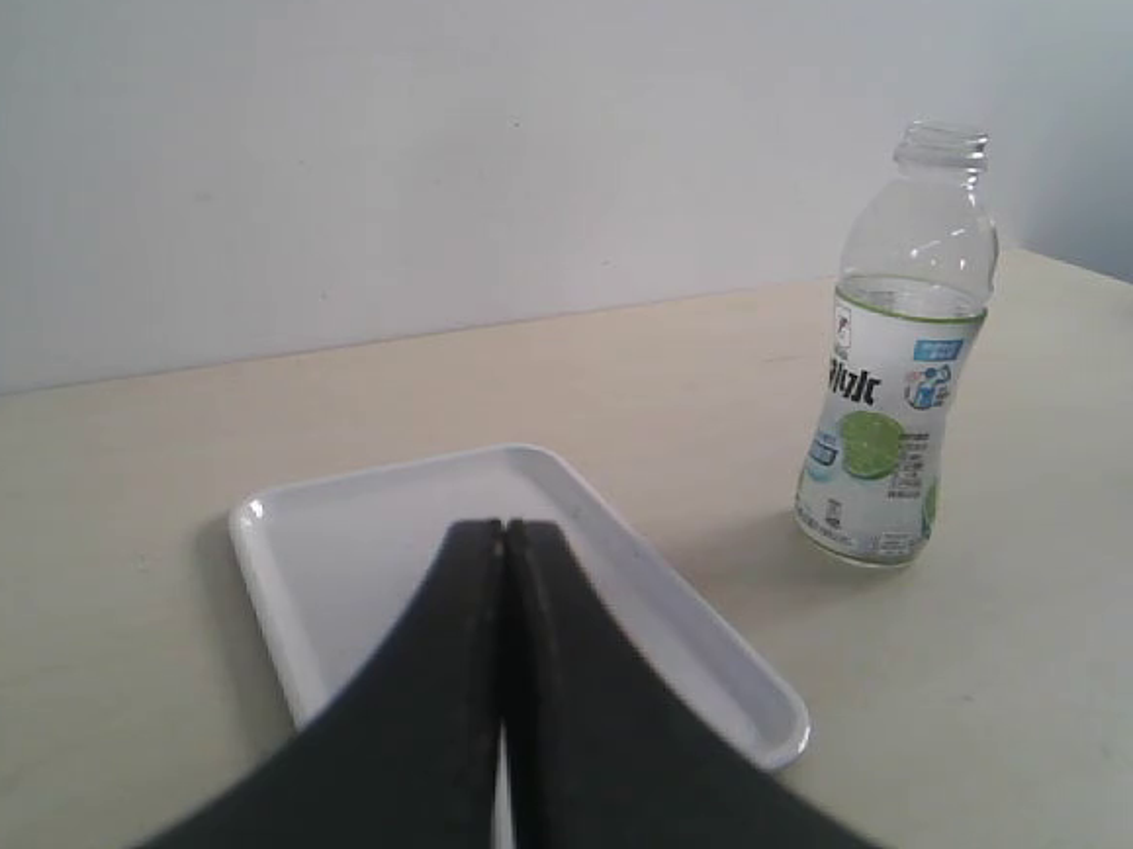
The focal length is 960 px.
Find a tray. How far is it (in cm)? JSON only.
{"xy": [703, 640], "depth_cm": 43.7}
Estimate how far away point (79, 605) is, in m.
0.445
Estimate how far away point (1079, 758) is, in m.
0.392
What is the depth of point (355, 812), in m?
0.061
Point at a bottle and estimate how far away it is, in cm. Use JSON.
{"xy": [899, 390], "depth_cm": 46.9}
